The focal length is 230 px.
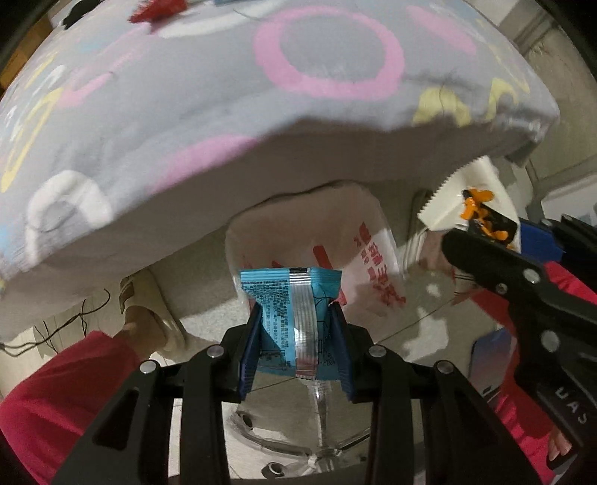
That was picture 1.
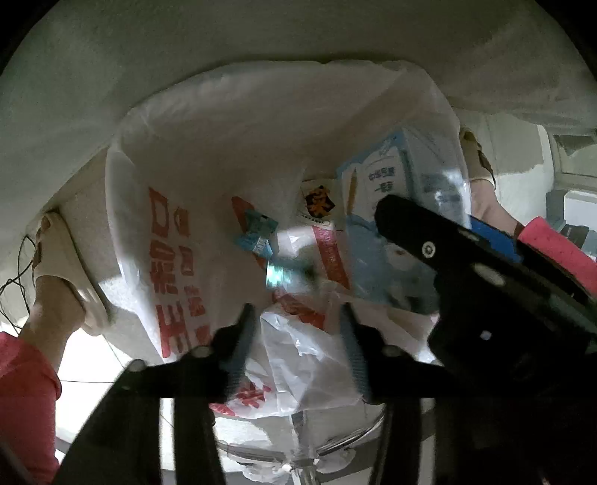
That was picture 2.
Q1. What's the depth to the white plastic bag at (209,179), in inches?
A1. 8.4 in

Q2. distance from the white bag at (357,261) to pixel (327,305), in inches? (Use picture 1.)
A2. 13.3 in

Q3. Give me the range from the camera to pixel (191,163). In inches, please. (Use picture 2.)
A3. 6.3 in

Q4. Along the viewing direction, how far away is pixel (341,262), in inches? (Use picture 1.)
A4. 19.2 in

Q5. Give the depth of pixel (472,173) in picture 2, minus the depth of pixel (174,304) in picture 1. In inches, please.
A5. -7.6 in

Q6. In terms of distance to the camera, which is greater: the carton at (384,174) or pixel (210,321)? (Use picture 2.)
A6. pixel (210,321)

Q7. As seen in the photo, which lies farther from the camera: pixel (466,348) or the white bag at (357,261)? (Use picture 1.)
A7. pixel (466,348)

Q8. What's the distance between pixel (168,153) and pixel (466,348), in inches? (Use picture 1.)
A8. 33.1 in

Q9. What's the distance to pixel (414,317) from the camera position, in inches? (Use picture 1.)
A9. 21.1 in

